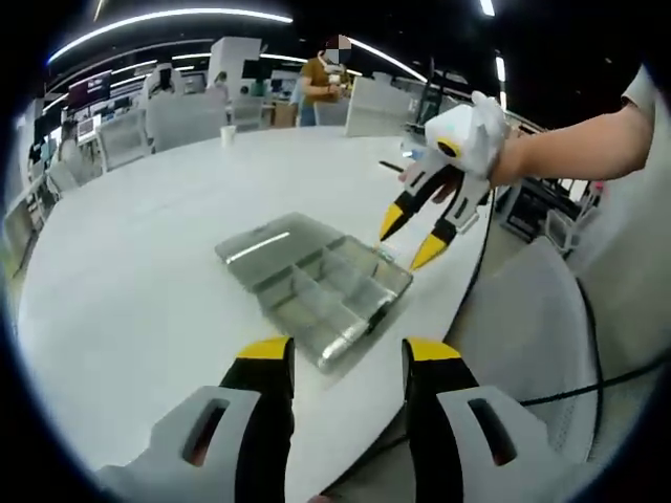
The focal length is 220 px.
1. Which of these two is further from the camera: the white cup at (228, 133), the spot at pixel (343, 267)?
The white cup at (228, 133)
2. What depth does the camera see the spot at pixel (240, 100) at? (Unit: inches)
82.7 in
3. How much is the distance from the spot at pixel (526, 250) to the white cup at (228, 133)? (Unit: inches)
40.1 in
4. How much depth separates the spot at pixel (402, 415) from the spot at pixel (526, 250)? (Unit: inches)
3.0 in
